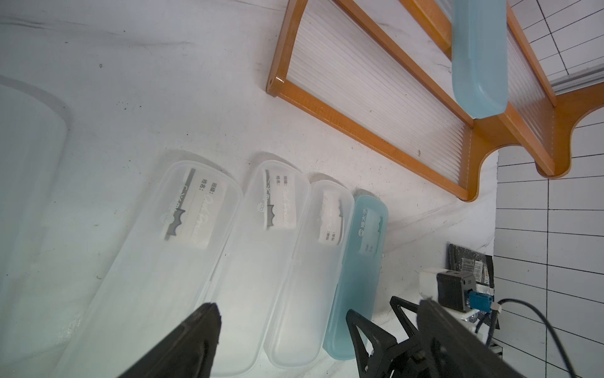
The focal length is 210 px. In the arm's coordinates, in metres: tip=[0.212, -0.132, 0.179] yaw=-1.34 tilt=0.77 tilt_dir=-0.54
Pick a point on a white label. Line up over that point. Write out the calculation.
White label: pixel (280, 192)
Going straight down, the gripper lands at: (226, 246)
Offset right in the picture ≈ 0.063 m
Offset up in the picture ≈ 0.056 m
Picture right, in the arm's axes = (cos(yaw), sin(yaw)) = (cos(-1.34), sin(-1.34)) = (0.229, -0.973)
Picture up, in the arm's axes = (-sin(yaw), cos(yaw)) = (0.973, 0.229)
Move = offset right · picture right + offset up · picture up = 0.063 · (0.229, -0.973) + 0.056 · (0.973, 0.229) = (0.069, -0.048) m
Goal = tip + move = (0.212, -0.132) + (0.069, -0.048) = (0.281, -0.180) m
Distance to move = √(0.069² + (-0.048)²) = 0.084 m
Lined up before moving (within 0.02 m)? 0.084 ≥ 0.02, so no
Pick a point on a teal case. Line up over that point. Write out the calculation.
Teal case: pixel (359, 276)
Going straight down, the gripper lands at: (226, 246)
Offset right in the picture ≈ 0.185 m
Offset up in the picture ≈ -0.060 m
Picture right, in the arm's axes = (cos(yaw), sin(yaw)) = (cos(-1.34), sin(-1.34)) = (0.229, -0.973)
Picture up, in the arm's axes = (-sin(yaw), cos(yaw)) = (0.973, 0.229)
Move = offset right · picture right + offset up · picture up = 0.185 · (0.229, -0.973) + (-0.060) · (0.973, 0.229) = (-0.016, -0.194) m
Goal = tip + move = (0.212, -0.132) + (-0.016, -0.194) = (0.196, -0.326) m
Distance to move = √((-0.016)² + (-0.194)²) = 0.195 m
Lined up before moving (within 0.02 m)? 0.195 ≥ 0.02, so no
